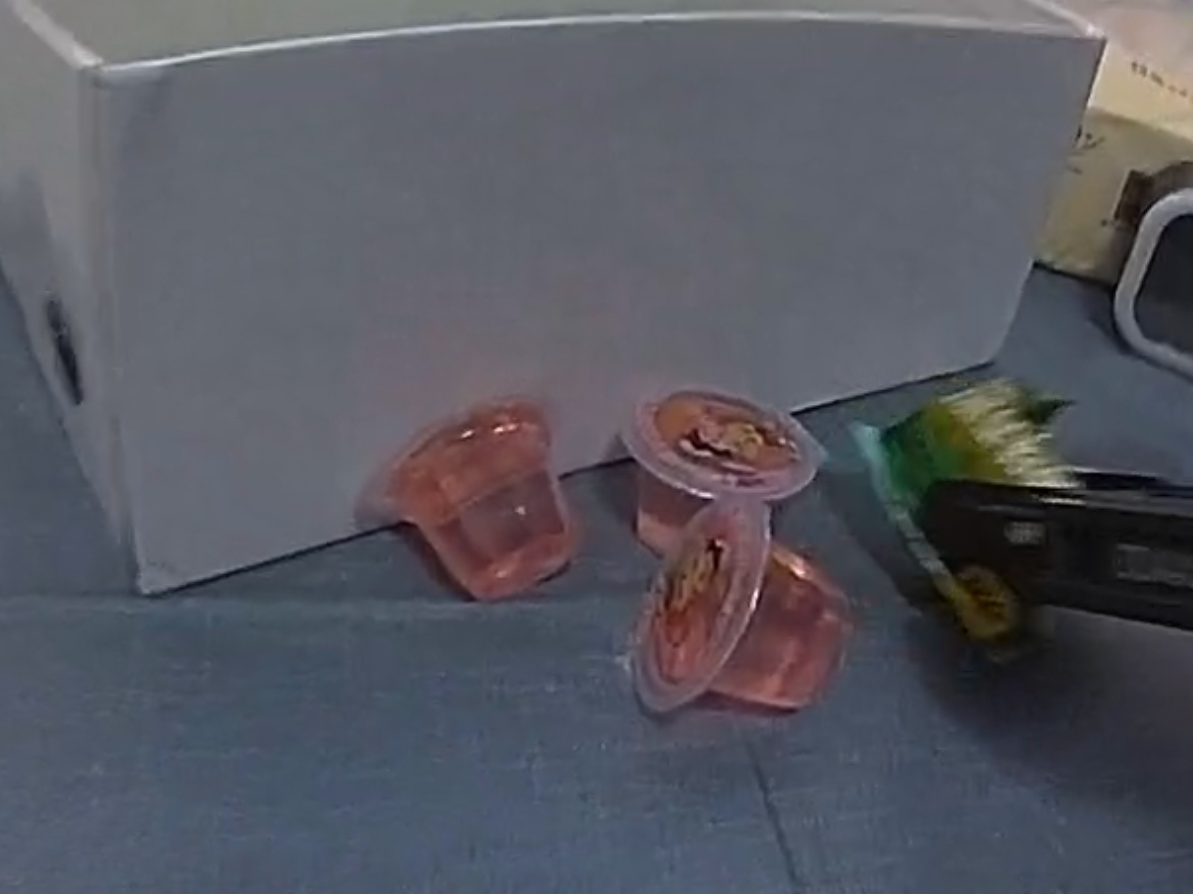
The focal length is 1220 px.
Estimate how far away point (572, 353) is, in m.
0.280
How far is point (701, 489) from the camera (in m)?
0.264
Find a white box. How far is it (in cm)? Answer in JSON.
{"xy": [331, 153], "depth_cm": 21.1}
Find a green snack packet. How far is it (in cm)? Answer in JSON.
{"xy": [980, 430], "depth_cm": 27.4}
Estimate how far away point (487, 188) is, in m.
0.236
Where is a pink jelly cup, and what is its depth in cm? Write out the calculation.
Pixel: (736, 616)
Edge pixels: (654, 587), (840, 658)
Apparent span = √((840 − 654)² + (658 − 587)²) = 199 px
True span ≈ 4.3 cm
Distance from the camera = focal length × true span ÷ apparent span = 1220 × 4.3 ÷ 199 = 26.4 cm
